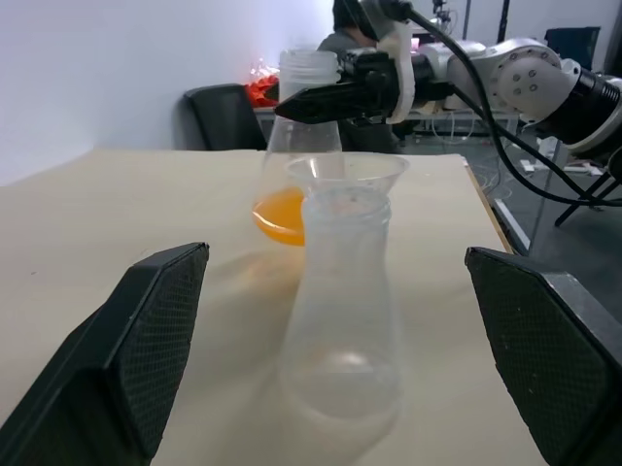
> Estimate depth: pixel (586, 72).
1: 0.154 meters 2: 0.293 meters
2
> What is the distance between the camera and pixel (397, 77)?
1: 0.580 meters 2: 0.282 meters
2
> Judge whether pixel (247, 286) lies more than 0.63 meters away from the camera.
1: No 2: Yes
1
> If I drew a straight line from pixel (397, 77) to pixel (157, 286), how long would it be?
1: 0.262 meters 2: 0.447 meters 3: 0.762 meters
1
